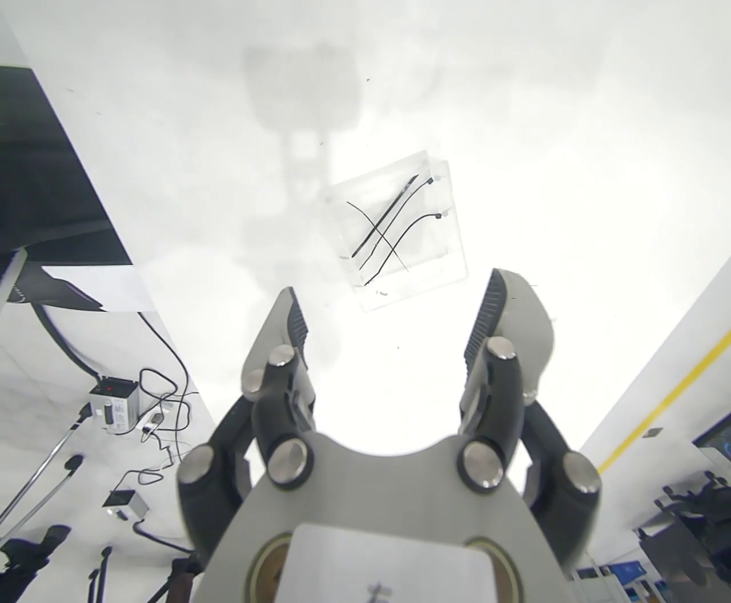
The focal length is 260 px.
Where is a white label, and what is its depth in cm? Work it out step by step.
Location: (331, 564)
Edges: (285, 563), (491, 563)
Apparent span = 491 - 285 = 206 px
Actual span ≈ 3.6 cm
Depth = focal length · actual span / apparent span = 260 · 3.6 / 206 = 4.5 cm
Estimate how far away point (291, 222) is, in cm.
20.8
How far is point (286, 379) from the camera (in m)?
0.08
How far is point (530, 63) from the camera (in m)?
0.17
